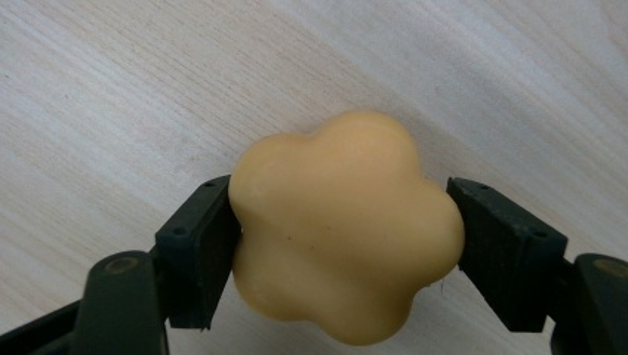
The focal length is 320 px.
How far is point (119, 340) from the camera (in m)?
0.048
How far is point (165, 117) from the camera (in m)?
0.111
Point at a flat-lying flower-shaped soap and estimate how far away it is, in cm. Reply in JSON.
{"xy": [351, 240], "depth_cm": 7.4}
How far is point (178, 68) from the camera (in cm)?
10.8
